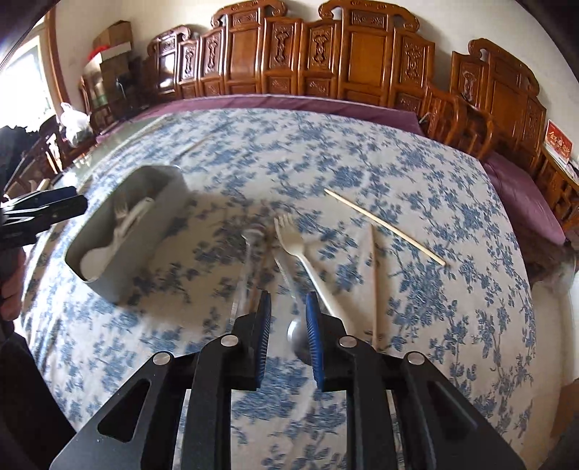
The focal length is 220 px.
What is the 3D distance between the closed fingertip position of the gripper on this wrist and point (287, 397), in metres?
0.098

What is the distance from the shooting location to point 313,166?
1.161ft

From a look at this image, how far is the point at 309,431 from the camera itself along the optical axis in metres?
0.136

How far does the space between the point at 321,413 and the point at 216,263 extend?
19.0cm

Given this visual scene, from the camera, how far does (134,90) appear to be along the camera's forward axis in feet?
3.780

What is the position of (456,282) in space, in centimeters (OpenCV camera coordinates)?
(20.4, 4.7, 21.2)

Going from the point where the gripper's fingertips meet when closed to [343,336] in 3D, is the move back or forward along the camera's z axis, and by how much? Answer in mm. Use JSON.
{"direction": "back", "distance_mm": 50}

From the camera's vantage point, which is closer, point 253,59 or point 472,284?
point 472,284

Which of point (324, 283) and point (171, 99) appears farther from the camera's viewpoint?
point (171, 99)

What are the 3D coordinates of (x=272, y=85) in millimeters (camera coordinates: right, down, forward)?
(-91, -898, 1031)

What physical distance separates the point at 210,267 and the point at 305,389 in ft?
0.531

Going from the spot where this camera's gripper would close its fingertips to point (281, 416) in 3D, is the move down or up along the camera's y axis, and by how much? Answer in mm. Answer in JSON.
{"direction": "down", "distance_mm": 108}

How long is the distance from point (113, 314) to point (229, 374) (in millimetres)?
239

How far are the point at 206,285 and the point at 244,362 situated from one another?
6.80 inches

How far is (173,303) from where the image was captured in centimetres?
21.2

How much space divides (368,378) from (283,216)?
9.50 inches

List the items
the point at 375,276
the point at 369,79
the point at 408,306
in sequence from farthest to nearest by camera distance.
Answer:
the point at 369,79, the point at 375,276, the point at 408,306

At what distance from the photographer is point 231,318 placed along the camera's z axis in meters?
0.203

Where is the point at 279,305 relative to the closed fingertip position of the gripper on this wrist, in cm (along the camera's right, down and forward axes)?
(-0.9, 2.3, 8.2)

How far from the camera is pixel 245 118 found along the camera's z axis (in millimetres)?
520

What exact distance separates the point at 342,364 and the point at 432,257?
231 mm

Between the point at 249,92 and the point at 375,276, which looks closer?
the point at 375,276

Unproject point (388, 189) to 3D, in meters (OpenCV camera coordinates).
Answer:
(0.155, -0.085, 0.316)

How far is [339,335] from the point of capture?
0.083m

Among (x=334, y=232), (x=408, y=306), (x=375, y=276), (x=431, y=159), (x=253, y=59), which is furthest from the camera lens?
(x=253, y=59)

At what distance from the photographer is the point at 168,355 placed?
0.212 feet

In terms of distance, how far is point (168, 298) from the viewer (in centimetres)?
21.6
